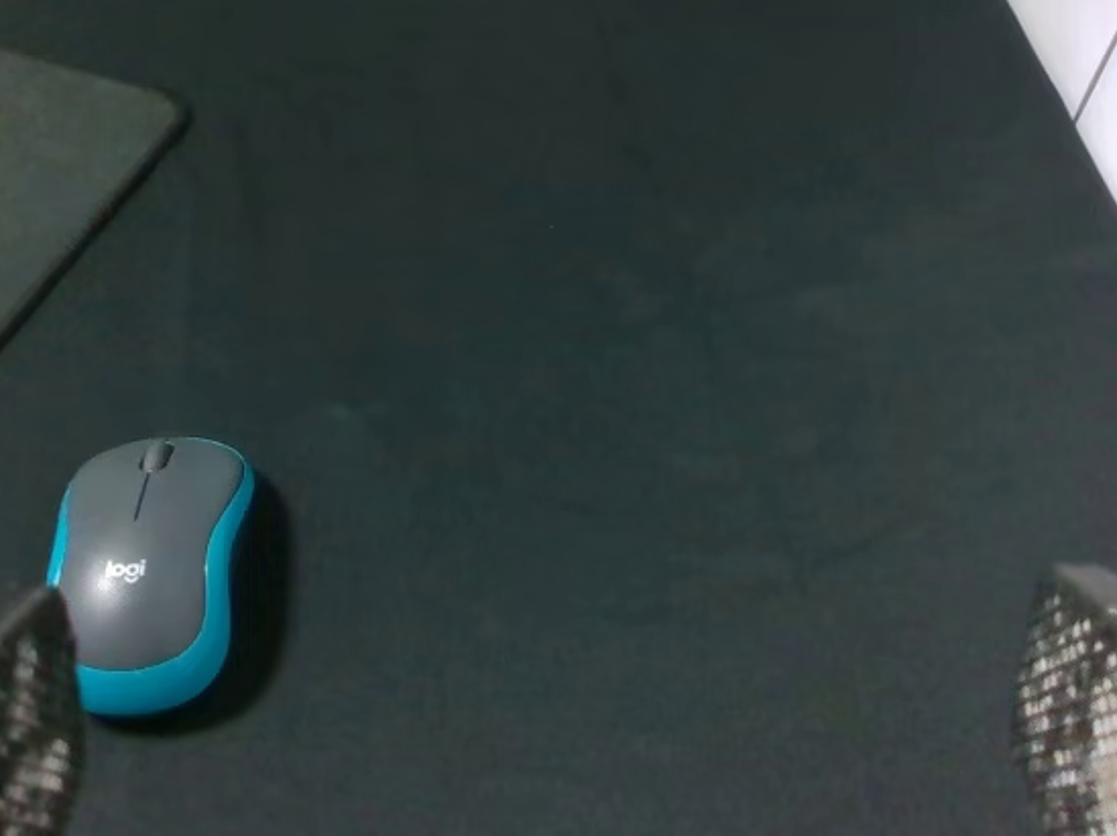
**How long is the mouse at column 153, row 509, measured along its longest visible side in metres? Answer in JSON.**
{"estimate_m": 0.089}

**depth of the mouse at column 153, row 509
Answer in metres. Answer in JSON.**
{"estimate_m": 0.378}

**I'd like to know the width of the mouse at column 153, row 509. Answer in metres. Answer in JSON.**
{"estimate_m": 0.054}

